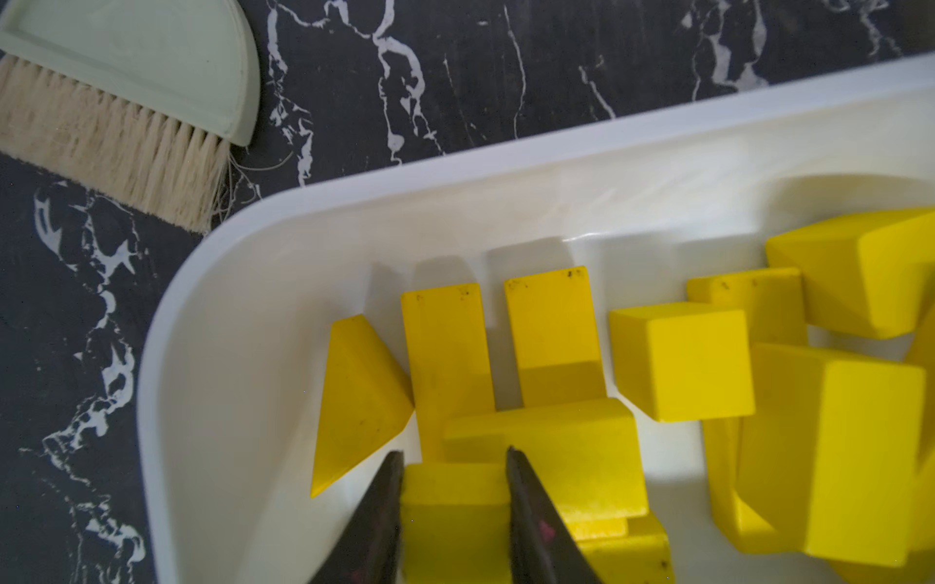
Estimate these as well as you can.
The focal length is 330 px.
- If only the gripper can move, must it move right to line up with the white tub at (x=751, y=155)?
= Yes.
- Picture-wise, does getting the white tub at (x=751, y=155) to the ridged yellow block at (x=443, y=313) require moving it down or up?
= down
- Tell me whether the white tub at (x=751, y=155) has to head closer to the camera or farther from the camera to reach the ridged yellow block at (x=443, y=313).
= farther
